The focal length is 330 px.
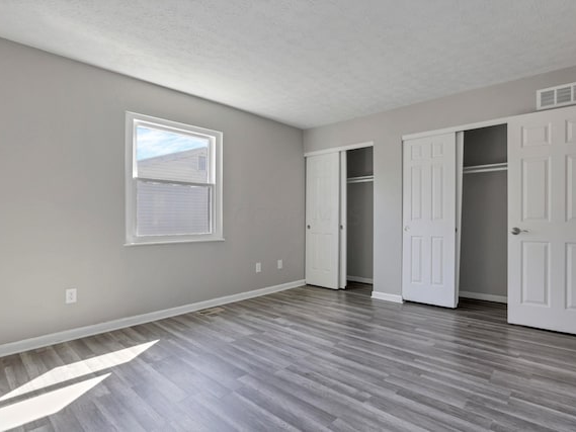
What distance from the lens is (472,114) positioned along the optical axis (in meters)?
3.74

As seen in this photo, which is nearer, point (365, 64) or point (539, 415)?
point (539, 415)

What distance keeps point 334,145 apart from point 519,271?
2.94 meters

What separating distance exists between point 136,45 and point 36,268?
2.10 metres

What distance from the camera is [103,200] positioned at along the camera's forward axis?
3.27 m

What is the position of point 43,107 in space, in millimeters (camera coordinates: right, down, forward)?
(-2144, -949, 2918)

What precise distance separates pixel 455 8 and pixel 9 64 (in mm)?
3524

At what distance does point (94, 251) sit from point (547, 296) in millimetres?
4456

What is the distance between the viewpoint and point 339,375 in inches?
90.0

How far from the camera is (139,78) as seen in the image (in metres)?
3.48

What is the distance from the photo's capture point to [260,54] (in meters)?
2.93

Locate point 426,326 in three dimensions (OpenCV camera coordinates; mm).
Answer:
(1433, 1138, 3313)

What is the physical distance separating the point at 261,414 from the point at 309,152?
4.17 m

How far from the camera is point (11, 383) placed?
7.37 ft

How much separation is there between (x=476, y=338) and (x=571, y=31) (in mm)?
2692

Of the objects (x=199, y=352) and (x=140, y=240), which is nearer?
(x=199, y=352)

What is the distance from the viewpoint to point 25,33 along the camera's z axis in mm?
2660

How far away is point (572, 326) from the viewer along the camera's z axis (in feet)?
9.87

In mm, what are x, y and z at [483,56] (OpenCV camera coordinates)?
(1794, -1467, 2931)

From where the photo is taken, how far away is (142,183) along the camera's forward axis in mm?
3583

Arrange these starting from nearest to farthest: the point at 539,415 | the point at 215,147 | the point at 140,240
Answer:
1. the point at 539,415
2. the point at 140,240
3. the point at 215,147

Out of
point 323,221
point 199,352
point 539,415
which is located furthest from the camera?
point 323,221

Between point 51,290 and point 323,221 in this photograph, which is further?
point 323,221
